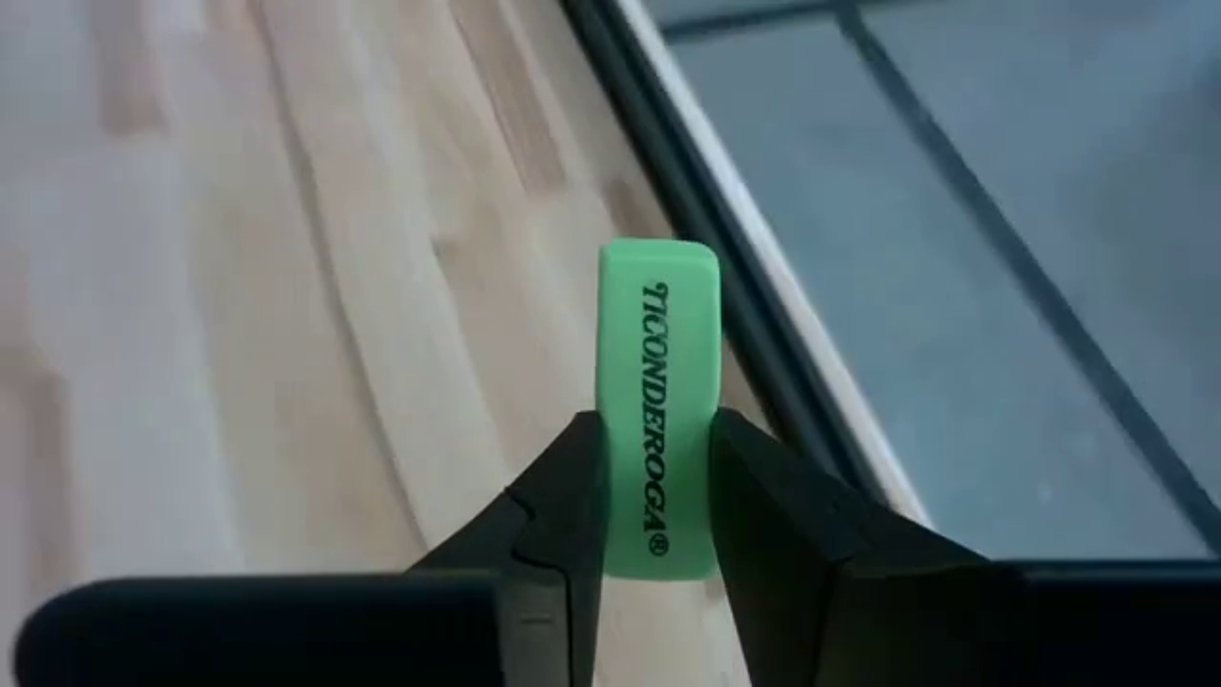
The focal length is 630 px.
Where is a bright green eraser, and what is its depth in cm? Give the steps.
Position in the image: (659, 363)
Edge pixels: (660, 239), (660, 579)
Apparent span = 579 − 239 = 340 px
True span ≈ 5.5 cm
Distance from the camera = focal length × true span / apparent span = 630 × 5.5 / 340 = 10.2 cm
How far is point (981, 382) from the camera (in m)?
1.238
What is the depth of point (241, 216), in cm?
24.3
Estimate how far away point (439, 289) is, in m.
0.241
